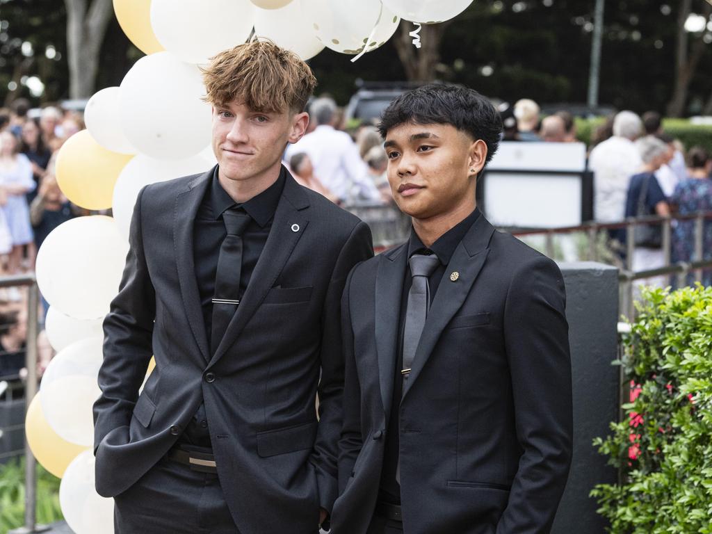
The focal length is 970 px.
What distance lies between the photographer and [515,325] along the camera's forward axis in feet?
8.09

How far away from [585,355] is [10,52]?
38837 millimetres

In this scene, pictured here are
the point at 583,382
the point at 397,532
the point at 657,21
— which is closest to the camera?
the point at 397,532

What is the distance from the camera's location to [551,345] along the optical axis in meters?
2.49

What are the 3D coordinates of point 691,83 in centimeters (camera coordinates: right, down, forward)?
(1560, -855, 4519)

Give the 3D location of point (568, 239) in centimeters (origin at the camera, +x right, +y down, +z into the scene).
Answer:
(177, -23, 810)

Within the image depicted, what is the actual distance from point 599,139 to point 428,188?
9670 millimetres

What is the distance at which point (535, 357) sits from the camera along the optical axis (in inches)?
97.1

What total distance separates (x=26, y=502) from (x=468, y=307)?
10.3 ft

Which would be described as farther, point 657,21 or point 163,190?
point 657,21

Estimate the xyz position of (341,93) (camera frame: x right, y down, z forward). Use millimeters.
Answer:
(-560, -6501, 36406)

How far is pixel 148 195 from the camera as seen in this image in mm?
3043

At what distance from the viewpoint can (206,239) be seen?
2.88 m

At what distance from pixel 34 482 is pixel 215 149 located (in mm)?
2711

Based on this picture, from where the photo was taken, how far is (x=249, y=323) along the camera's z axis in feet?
9.05

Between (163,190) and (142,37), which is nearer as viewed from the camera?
(163,190)

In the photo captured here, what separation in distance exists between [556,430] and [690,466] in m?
0.92

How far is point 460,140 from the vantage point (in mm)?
2621

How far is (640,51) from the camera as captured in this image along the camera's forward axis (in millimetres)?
43938

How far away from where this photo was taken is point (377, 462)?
2.56 m

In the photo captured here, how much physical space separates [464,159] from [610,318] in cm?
136

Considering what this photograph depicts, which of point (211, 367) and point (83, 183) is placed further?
point (83, 183)

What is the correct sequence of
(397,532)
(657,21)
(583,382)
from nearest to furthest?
1. (397,532)
2. (583,382)
3. (657,21)
